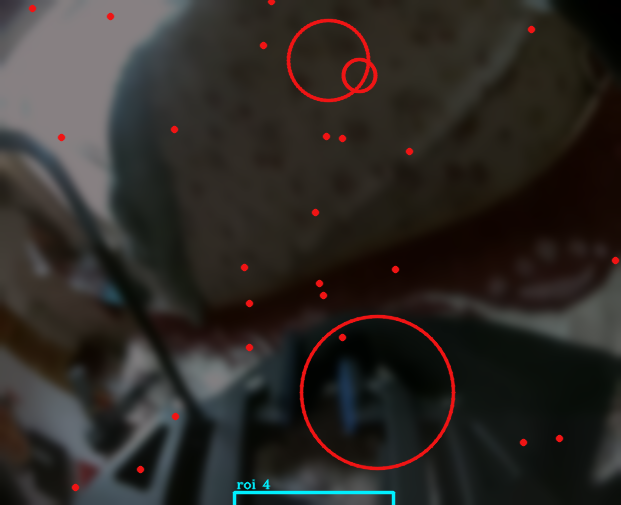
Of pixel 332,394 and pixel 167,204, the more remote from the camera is pixel 167,204.
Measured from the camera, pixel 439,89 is 5.9 inches away.
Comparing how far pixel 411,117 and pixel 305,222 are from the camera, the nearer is pixel 411,117.
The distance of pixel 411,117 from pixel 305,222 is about 7.1 inches.
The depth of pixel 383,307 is 9.0 inches.
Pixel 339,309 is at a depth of 10.5 inches.
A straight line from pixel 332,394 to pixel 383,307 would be 3.8 inches long.
